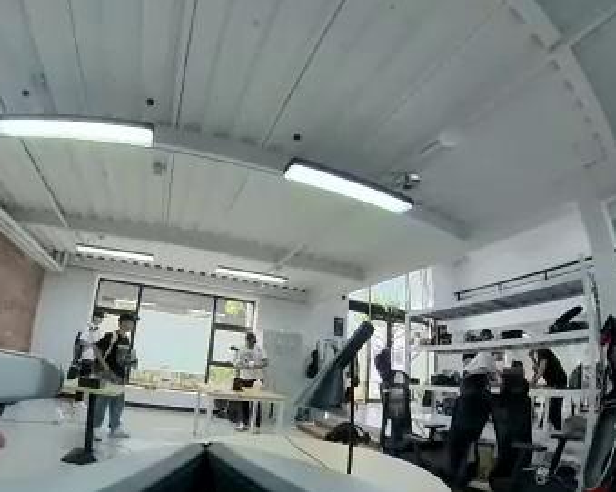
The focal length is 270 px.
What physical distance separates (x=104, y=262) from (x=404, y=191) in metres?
4.053

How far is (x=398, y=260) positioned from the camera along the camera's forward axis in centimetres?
388.3

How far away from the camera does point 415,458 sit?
5.720 ft

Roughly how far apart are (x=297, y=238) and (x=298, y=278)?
3.482 feet

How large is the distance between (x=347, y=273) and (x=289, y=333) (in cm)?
138.7

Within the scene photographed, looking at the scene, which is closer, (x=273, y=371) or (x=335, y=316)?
(x=273, y=371)

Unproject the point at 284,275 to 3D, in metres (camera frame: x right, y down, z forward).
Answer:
(-0.335, 0.420, 4.087)

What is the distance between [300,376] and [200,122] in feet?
13.384

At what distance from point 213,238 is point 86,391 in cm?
232.0

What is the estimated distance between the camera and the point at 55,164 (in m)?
1.782

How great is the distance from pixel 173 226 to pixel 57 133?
190.1cm

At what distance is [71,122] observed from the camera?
114.6cm

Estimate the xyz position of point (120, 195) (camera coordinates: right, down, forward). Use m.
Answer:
(-1.793, -0.605, 2.346)

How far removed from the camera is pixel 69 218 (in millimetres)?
2497

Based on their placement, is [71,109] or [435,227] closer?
[71,109]

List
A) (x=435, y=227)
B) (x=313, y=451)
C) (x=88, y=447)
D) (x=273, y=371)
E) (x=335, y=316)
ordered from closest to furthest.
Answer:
(x=313, y=451) → (x=88, y=447) → (x=435, y=227) → (x=273, y=371) → (x=335, y=316)

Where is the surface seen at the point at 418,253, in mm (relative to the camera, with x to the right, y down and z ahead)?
(1379, 57, 3587)

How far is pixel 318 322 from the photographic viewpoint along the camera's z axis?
4812 mm

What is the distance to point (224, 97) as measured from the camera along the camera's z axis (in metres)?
1.612

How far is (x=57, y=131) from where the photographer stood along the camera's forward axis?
3.794ft

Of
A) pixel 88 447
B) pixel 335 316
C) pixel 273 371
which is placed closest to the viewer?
pixel 88 447

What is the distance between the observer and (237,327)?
4.066 metres

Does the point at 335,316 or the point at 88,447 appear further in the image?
the point at 335,316
